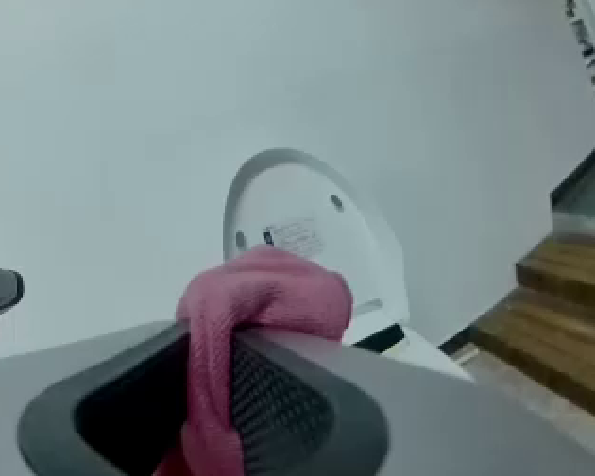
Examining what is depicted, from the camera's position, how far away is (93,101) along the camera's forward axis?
641 millimetres

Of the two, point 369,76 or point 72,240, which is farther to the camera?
point 369,76

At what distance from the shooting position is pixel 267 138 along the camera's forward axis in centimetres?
82.0

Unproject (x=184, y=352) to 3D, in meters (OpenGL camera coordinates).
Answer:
(-0.037, -0.041, -0.092)

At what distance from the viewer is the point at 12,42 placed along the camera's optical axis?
498mm

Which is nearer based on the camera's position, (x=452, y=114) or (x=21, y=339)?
(x=21, y=339)

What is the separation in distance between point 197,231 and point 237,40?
2.021 ft

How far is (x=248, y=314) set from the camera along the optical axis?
10.6 cm

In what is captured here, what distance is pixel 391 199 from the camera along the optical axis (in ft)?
3.180

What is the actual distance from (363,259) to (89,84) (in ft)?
3.125

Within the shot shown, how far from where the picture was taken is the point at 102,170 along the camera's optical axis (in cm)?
69.0

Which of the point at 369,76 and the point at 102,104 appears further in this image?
the point at 369,76

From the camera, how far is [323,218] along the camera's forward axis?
736 millimetres

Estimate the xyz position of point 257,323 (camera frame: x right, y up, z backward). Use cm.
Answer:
(-1.4, -3.3, -10.9)

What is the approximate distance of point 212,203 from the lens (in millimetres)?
806

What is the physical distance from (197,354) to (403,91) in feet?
3.533

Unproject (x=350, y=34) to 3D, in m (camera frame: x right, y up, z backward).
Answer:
(0.220, 0.671, -0.850)

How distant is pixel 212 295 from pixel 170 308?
32.59 inches

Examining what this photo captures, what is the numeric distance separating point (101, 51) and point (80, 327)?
919mm

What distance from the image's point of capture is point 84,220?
0.700 m

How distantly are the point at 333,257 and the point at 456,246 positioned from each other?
615 millimetres
